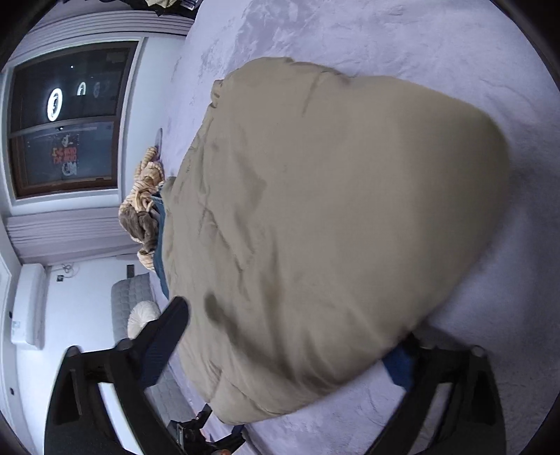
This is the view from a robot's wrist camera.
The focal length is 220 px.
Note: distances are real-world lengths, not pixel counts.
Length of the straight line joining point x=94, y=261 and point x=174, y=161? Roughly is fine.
204 cm.
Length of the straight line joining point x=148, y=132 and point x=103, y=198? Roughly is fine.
76 cm.
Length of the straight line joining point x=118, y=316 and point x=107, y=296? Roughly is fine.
37 cm.
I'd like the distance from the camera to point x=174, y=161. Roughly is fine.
57 cm.
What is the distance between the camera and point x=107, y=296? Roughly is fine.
152 cm.
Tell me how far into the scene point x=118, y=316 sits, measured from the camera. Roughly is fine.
132 cm.
